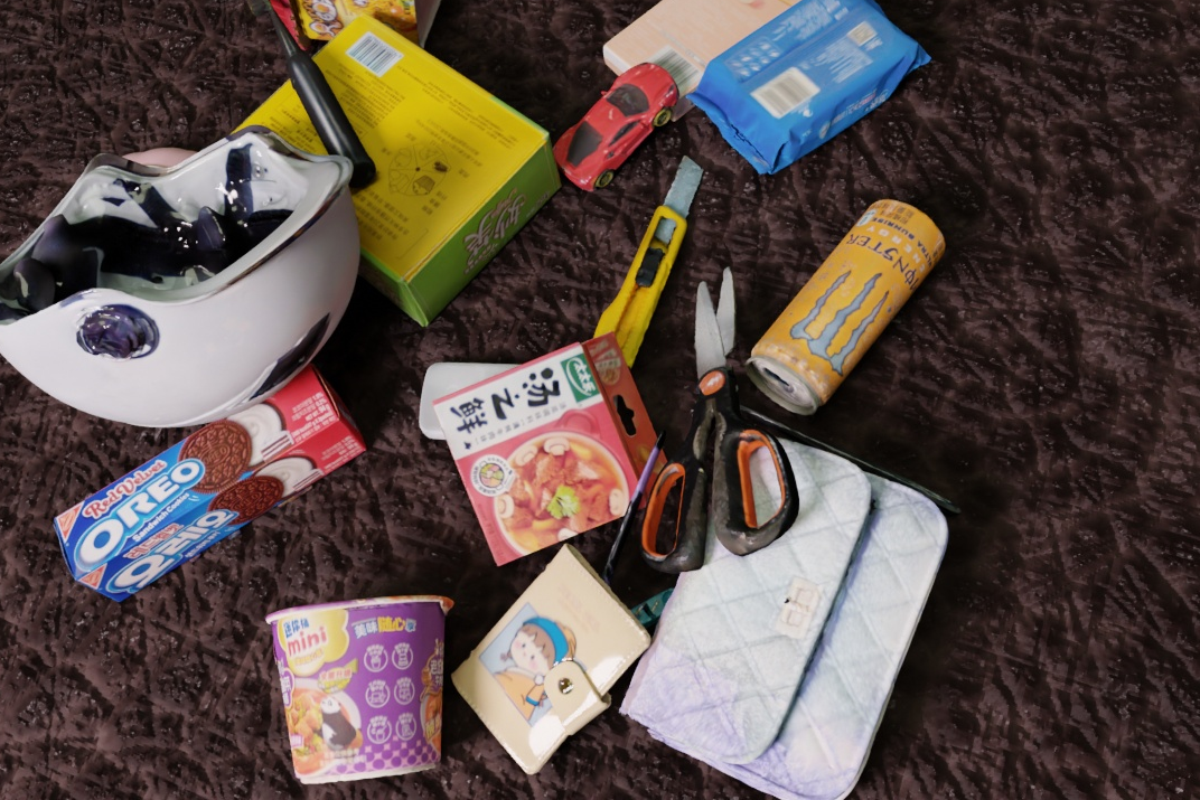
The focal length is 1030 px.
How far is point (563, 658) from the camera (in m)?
0.602
